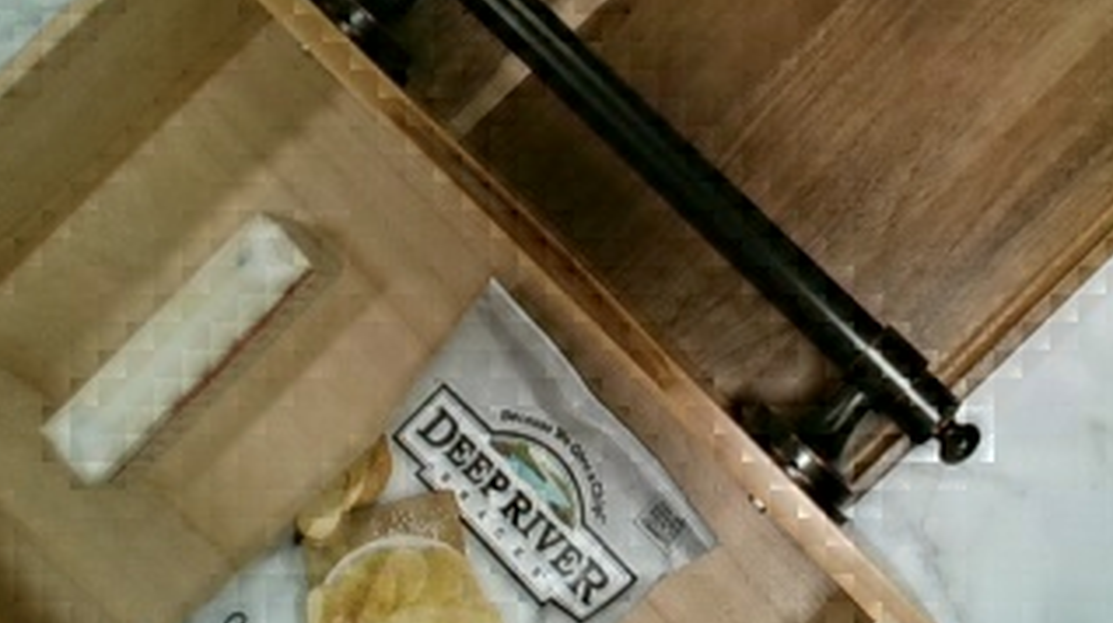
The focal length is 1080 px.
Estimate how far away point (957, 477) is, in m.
0.439
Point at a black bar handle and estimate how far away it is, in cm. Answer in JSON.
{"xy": [659, 162], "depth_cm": 37.9}
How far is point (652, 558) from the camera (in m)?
0.392
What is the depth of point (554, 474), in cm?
39.5
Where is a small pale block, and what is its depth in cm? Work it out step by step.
Pixel: (169, 344)
Opposite edges: (65, 464), (290, 239)
Size in the image = sqrt((290 - 65)^2 + (464 - 239)^2) = 318 px
Actual size ≈ 11.3 cm
Distance from the camera = focal length * actual size / size in the image = 1080 * 11.3 / 318 = 38.4 cm
